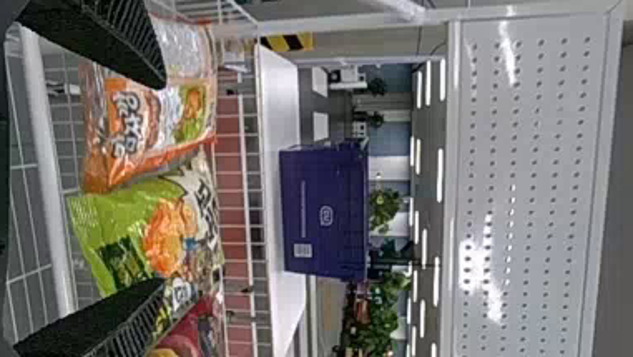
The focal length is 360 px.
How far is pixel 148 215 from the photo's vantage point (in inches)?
12.60

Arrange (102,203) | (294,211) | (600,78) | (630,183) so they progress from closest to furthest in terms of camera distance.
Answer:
(102,203), (600,78), (294,211), (630,183)

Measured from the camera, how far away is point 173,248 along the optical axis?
0.349 metres

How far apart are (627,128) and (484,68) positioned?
2498 mm

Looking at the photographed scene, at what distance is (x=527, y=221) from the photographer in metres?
0.467

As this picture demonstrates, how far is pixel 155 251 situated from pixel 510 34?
1.534 ft

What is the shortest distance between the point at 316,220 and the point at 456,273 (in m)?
0.929

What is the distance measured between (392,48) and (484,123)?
193.7 centimetres

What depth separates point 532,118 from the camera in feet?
1.472

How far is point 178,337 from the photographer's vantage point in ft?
1.324

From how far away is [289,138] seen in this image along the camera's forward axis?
1532 mm

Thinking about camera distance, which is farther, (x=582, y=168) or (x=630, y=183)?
(x=630, y=183)

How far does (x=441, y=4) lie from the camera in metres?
1.980

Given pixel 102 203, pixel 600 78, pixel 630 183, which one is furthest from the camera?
pixel 630 183

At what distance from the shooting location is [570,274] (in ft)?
1.541

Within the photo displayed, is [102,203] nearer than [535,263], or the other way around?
[102,203]

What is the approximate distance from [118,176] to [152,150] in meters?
0.044

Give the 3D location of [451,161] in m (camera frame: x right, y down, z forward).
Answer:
(0.174, -0.022, 0.470)

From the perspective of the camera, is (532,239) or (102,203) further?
(532,239)

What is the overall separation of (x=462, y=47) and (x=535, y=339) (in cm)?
40.3

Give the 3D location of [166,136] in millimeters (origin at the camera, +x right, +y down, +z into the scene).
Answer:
(-152, -42, 364)

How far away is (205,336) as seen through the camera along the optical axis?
0.441 meters

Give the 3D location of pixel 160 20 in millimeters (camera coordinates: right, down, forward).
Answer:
(-149, -150, 340)
